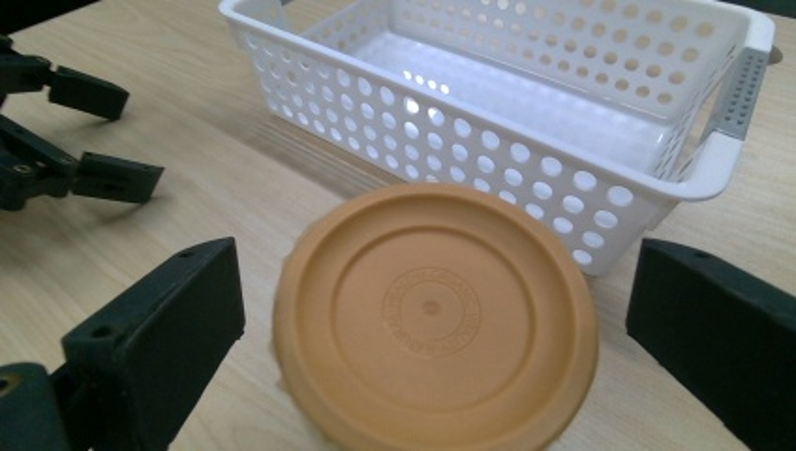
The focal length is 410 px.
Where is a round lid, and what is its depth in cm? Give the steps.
Position in the image: (434, 324)
Opposite edges: (274, 318), (593, 315)
Span in the image = sqrt((593 - 274)^2 + (318 - 315)^2) = 319 px
True span: about 7.7 cm
Distance from the camera = focal length * true span / span in the image = 410 * 7.7 / 319 = 9.9 cm
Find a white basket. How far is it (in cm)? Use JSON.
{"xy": [526, 98], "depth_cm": 30.0}
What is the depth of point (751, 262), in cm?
21.0
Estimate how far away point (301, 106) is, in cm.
25.4
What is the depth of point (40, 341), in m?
0.187
